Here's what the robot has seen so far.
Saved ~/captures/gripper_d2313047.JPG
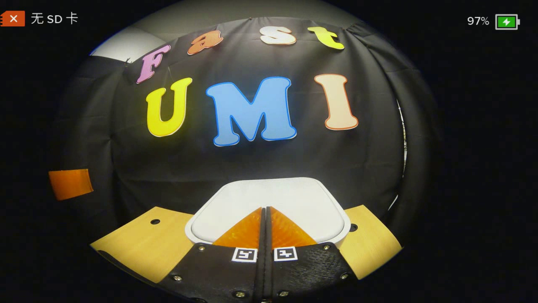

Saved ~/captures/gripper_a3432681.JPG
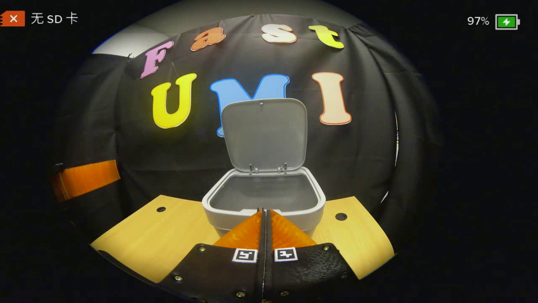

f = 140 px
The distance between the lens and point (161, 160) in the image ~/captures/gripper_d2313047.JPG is 502 mm.
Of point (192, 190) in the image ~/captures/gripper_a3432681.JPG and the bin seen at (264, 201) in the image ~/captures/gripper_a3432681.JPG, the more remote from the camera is point (192, 190) in the image ~/captures/gripper_a3432681.JPG.
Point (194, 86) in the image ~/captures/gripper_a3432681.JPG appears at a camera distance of 489 mm.
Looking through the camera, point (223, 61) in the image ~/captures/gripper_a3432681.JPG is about 469 mm away.
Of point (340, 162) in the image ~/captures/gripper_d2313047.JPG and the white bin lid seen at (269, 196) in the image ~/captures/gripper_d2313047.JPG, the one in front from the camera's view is the white bin lid seen at (269, 196) in the image ~/captures/gripper_d2313047.JPG.
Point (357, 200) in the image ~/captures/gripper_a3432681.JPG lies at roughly 552 mm from the camera.
